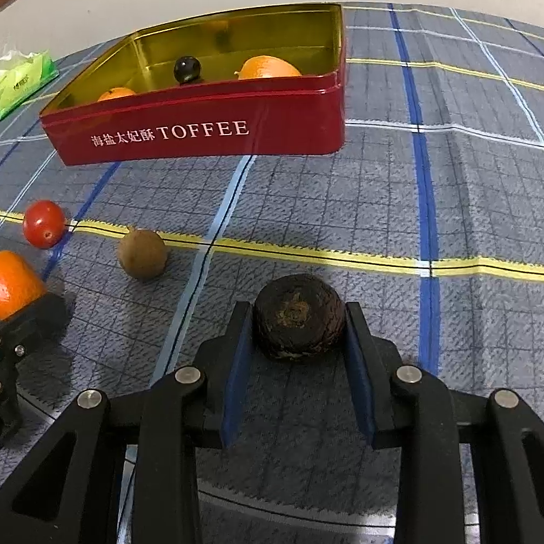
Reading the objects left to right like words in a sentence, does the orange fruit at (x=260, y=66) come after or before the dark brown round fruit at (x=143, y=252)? After.
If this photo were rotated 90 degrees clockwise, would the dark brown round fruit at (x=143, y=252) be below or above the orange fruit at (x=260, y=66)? Above.
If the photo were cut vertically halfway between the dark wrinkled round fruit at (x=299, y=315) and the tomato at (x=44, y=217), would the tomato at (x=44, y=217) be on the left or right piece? Left.
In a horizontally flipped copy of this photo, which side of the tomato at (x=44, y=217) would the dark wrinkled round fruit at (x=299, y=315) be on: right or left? Left.
